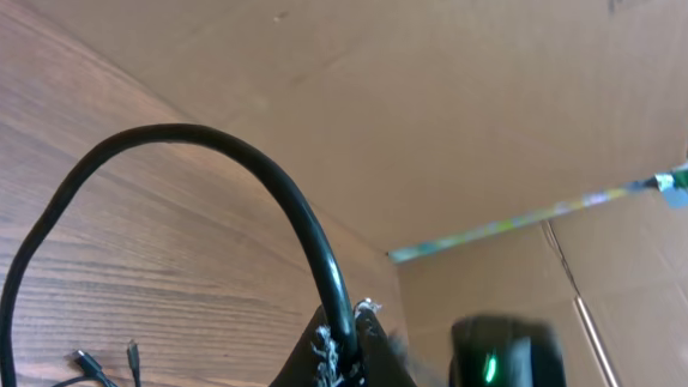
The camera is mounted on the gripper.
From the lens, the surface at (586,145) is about 793 mm away.
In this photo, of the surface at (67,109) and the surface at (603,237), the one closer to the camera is the surface at (67,109).
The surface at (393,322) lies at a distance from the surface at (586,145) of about 626 mm.
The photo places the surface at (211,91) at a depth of 590 mm.
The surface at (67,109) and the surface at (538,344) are 522 mm apart.
